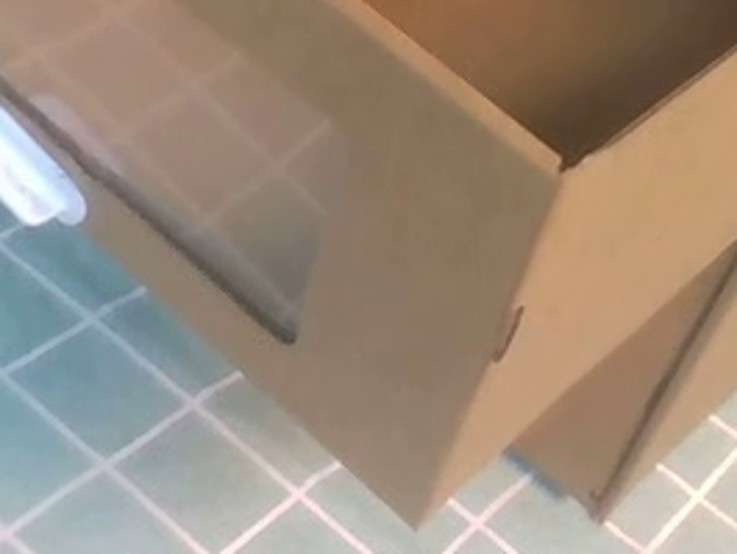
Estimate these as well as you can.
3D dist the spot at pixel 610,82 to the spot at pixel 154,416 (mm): 189
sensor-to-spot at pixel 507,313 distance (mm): 326
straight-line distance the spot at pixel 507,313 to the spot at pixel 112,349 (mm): 285
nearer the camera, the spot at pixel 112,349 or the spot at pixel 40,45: spot at pixel 40,45
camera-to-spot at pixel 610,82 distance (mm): 505
